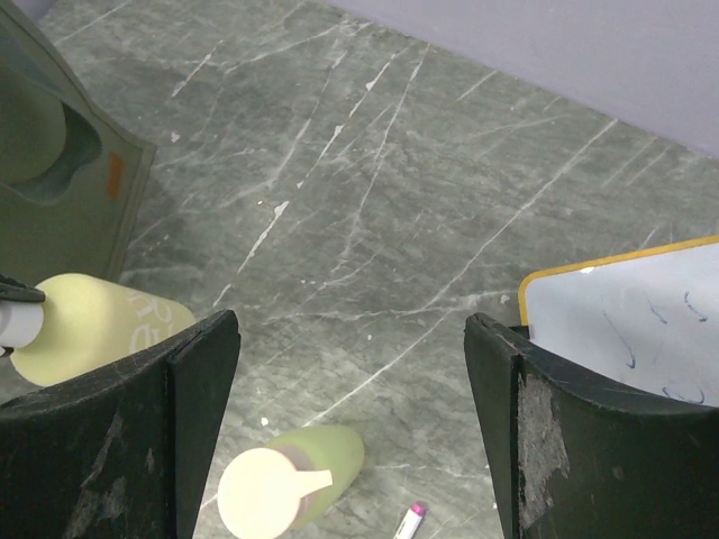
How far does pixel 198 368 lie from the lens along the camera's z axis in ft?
0.357

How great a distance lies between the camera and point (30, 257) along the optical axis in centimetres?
39.6

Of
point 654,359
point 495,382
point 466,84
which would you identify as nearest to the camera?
point 495,382

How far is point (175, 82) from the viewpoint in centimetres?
57.9

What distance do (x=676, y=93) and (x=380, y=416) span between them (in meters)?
0.435

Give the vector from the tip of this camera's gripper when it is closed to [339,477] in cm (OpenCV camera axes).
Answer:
(-1.7, 13.4, 16.4)

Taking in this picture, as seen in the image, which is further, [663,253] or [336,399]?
[336,399]

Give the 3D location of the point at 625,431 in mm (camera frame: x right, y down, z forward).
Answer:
(36, 23, 60)

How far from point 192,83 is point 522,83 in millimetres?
419

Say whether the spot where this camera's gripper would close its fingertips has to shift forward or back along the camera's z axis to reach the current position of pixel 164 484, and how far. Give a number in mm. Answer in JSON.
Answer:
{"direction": "back", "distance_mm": 58}

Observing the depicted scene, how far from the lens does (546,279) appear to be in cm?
40.4

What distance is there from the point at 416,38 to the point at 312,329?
390 millimetres

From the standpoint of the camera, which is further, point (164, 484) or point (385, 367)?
point (385, 367)

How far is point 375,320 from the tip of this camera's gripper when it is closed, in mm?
305

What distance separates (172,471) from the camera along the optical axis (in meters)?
0.095

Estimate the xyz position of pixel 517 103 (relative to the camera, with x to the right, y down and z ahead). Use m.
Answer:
(0.175, -0.191, 0.516)

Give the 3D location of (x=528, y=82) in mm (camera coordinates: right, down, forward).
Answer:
(192, -219, 523)

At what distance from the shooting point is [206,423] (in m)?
0.116

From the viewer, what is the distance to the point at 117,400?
0.074m

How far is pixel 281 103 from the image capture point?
1.804 ft

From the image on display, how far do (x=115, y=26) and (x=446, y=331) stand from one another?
62.6cm

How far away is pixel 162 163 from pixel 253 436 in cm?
34.3

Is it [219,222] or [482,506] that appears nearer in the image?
[482,506]

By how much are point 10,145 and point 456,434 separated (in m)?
0.442

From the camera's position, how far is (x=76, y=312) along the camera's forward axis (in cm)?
28.0

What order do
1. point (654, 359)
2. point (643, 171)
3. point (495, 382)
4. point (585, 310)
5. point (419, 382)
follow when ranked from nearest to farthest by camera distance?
point (495, 382) → point (654, 359) → point (585, 310) → point (419, 382) → point (643, 171)

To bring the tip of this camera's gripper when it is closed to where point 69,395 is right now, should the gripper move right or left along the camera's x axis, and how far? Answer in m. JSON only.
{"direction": "left", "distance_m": 0.048}
